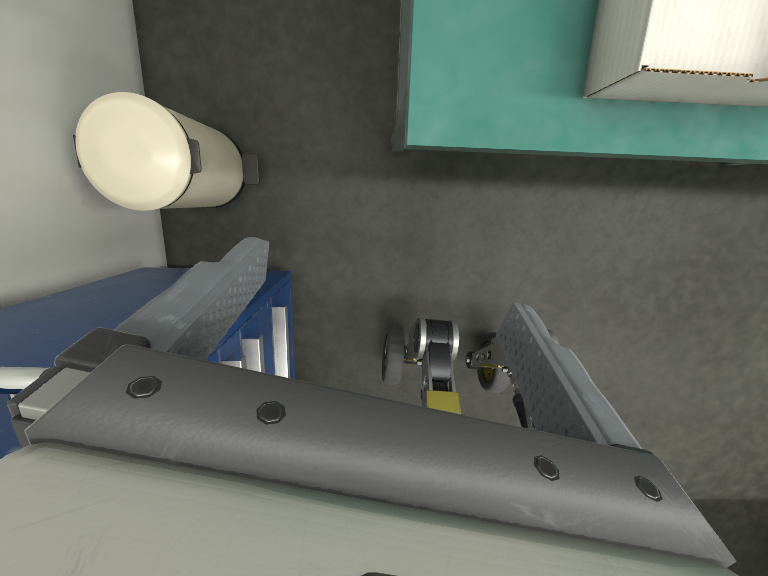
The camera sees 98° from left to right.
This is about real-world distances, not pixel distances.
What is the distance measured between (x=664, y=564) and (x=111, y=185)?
992mm

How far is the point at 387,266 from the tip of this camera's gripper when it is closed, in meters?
1.051

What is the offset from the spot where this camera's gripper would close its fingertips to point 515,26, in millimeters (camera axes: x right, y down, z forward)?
(127, -259, 177)

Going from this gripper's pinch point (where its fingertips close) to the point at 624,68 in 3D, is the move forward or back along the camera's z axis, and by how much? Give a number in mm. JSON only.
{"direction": "forward", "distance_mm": 136}

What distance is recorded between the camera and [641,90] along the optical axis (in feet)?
1.045

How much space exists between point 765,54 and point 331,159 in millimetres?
966

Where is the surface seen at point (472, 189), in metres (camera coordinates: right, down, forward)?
(0.302, -0.337, 1.143)

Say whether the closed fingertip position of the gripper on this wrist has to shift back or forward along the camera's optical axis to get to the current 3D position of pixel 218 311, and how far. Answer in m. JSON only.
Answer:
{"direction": "back", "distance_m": 0.049}

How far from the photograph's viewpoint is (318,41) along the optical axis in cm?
101.7

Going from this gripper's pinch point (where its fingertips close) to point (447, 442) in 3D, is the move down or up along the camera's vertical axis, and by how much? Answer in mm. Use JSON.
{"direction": "down", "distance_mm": 27}

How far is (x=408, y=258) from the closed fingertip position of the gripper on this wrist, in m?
1.052

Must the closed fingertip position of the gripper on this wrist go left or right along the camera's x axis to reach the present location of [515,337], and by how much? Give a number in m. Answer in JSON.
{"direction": "right", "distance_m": 0.054}

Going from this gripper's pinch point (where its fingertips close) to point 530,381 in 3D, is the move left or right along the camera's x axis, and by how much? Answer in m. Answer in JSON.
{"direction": "right", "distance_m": 0.052}

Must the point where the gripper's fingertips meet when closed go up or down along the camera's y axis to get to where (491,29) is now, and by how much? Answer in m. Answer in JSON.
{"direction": "up", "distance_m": 0.256}

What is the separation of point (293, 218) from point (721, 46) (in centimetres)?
104.0

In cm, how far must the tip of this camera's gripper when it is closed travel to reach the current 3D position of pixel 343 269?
105.8

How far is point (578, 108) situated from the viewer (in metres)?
0.351

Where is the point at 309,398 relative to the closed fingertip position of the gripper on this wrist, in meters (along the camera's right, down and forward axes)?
(-0.016, 0.019, -0.092)

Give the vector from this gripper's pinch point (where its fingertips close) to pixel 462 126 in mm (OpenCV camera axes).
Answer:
(80, -171, 199)

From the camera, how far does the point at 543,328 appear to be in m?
0.137
